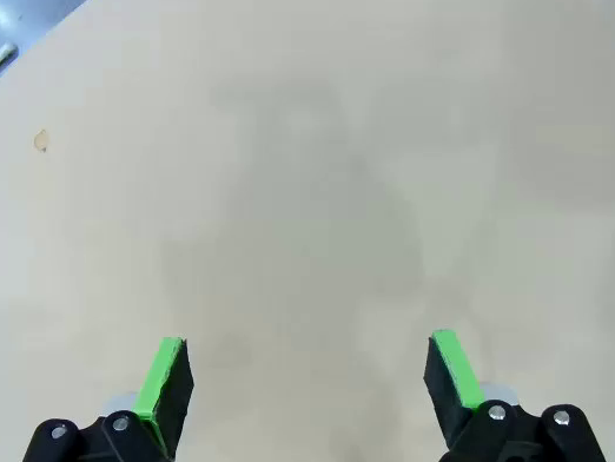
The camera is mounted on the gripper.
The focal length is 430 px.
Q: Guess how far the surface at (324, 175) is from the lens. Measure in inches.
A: That's 10.2 inches.
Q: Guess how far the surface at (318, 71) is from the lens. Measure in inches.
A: That's 10.5 inches.
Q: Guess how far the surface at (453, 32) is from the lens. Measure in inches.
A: That's 10.3 inches.
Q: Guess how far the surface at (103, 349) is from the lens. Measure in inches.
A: That's 10.4 inches.
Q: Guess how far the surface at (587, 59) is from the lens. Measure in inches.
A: That's 9.8 inches.
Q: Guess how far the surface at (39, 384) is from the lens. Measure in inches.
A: That's 10.5 inches.
